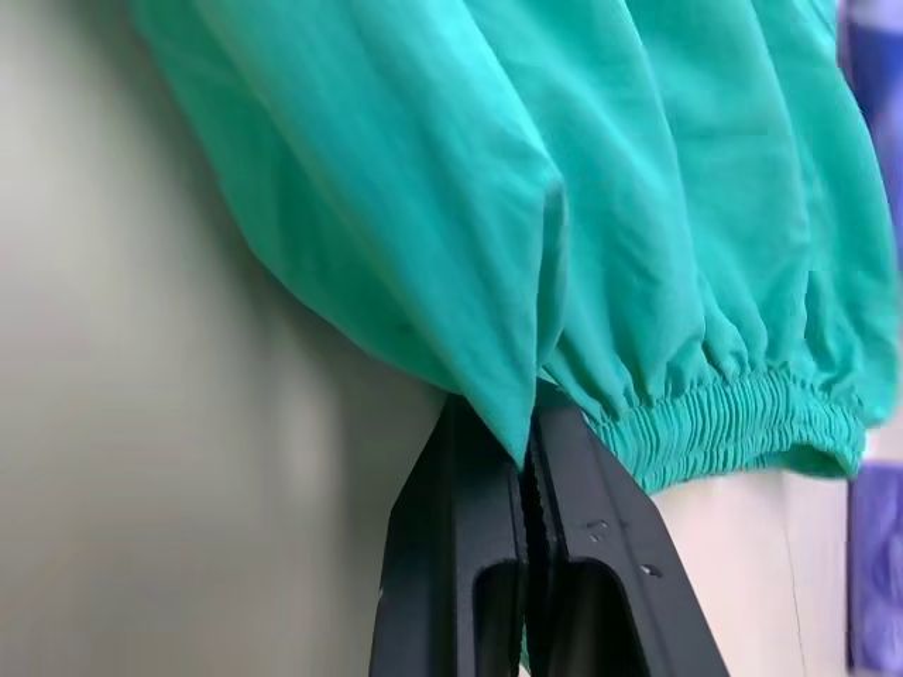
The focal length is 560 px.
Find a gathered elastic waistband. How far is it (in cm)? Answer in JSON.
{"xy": [734, 423], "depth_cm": 12.1}
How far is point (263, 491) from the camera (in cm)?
7.6
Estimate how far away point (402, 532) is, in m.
0.062
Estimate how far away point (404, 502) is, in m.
0.065
